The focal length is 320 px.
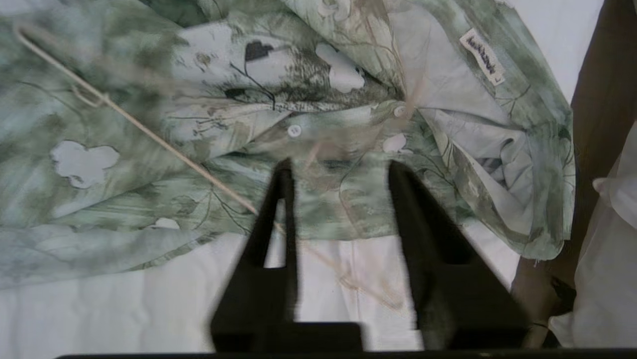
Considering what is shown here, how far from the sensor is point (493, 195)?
301 mm

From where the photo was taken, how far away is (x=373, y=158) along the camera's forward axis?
297 mm

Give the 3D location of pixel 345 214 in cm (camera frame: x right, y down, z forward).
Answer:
(2.5, 3.5, 31.7)

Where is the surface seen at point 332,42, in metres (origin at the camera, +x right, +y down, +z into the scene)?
(0.011, -0.114, 0.268)

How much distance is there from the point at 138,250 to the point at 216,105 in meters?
0.165

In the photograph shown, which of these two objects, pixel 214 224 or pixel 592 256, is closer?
pixel 214 224

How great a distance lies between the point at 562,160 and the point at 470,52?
128mm

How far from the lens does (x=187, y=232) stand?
31.1cm

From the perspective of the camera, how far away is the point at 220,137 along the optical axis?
0.263 meters

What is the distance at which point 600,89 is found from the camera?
92.9cm

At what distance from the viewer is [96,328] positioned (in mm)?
325

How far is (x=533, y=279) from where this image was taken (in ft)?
3.487

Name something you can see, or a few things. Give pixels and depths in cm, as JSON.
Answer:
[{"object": "shirt", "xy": [348, 104], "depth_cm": 28.3}]

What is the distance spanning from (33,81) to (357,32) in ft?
0.818

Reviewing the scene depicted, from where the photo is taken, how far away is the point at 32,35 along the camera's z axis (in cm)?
23.1

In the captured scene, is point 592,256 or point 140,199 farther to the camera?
point 592,256

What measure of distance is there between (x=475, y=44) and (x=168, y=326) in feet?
1.324

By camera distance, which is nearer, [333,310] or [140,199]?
[140,199]
